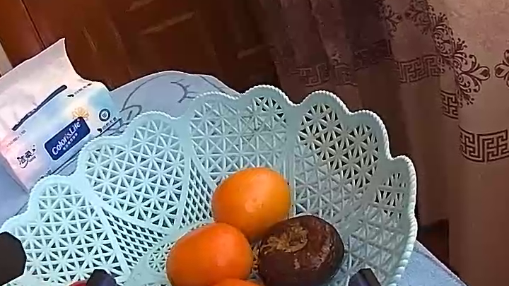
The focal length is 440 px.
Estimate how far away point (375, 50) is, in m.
0.840
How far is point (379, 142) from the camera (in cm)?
19.3
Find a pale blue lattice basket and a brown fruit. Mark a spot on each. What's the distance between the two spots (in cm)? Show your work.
Pale blue lattice basket: pixel (141, 187), depth ≈ 27.7 cm
Brown fruit: pixel (302, 251), depth ≈ 18.6 cm
Gap in the image plane ≈ 9.2 cm
Depth gap = 27.7 - 18.6 = 9.1 cm
Total distance = √(gap in the image plane² + depth gap²) = √(9.2² + 9.1²) = 12.9 cm
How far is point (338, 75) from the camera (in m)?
0.868
